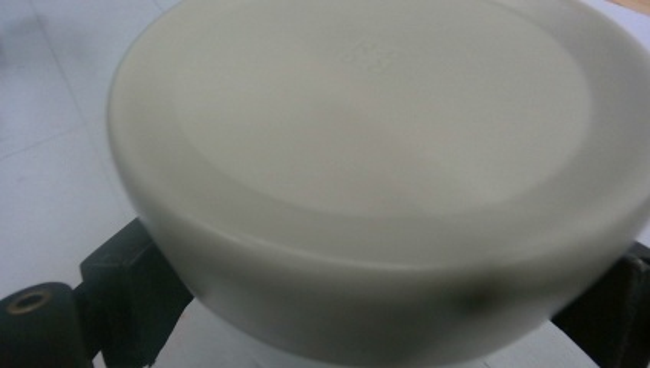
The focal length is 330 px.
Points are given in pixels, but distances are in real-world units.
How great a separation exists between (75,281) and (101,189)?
0.05 metres

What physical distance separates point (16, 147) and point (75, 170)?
0.05 metres

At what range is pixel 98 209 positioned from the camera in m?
0.17

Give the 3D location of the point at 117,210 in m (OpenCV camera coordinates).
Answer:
(-0.108, 0.014, 0.172)

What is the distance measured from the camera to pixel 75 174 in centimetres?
18.8

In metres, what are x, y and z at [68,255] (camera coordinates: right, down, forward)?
(-0.122, 0.034, 0.158)

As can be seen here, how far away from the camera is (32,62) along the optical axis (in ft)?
0.83

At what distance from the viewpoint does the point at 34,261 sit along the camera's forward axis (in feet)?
0.52

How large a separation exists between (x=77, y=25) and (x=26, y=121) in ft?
0.39

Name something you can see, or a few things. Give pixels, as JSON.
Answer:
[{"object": "cream lid", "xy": [367, 131]}]

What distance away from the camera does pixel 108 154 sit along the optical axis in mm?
196

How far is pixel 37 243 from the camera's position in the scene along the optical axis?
0.16 meters

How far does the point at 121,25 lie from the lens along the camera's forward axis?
0.28 m

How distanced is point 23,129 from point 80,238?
0.345 ft

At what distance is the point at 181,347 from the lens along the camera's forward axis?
0.434ft
